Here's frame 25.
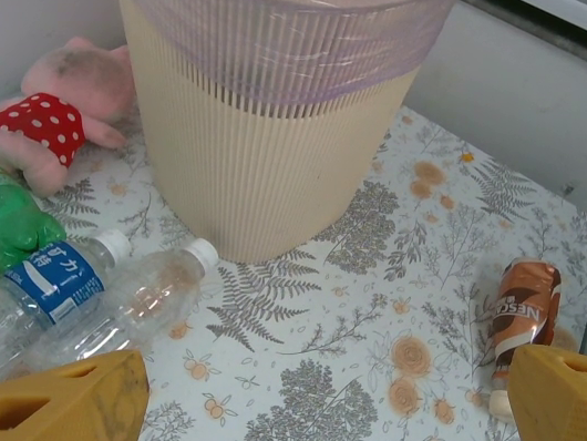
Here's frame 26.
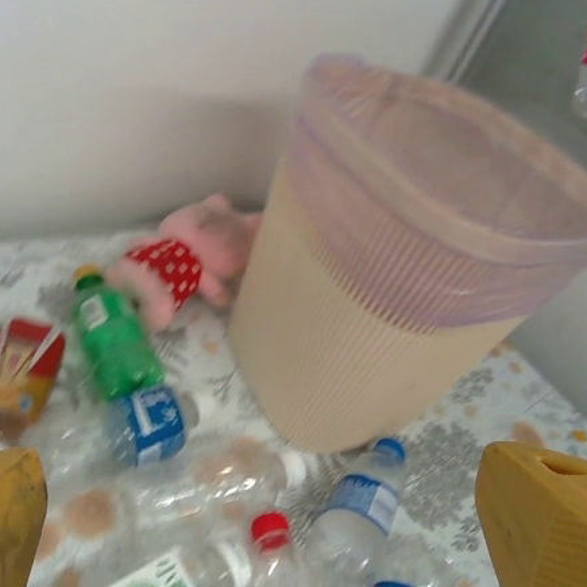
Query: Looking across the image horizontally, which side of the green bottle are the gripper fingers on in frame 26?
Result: Right
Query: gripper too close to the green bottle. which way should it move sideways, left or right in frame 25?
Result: Right
